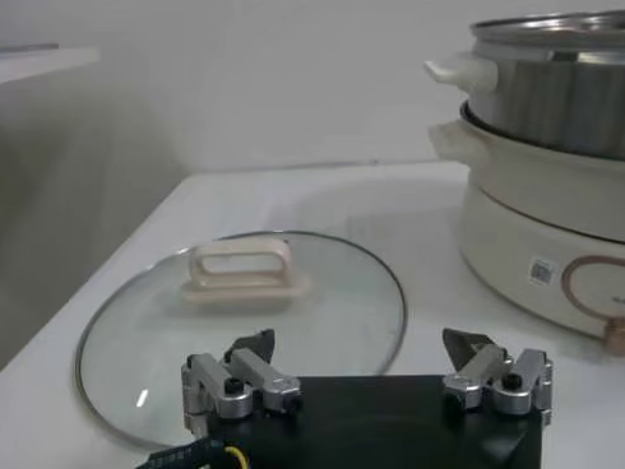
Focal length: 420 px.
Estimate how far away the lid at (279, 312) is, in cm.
35.8
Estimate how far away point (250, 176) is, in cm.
69.2
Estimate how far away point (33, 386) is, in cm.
32.1
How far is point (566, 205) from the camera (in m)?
0.29
